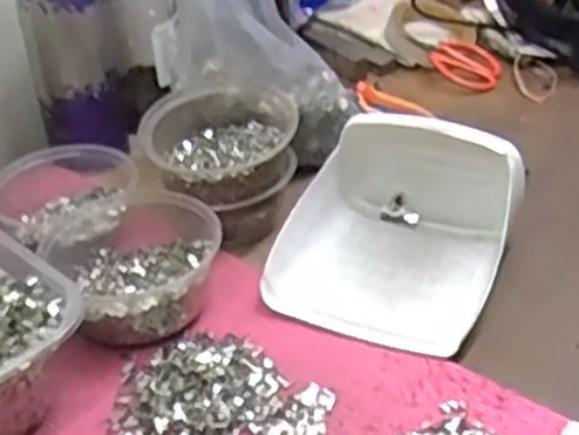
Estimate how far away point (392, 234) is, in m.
0.566
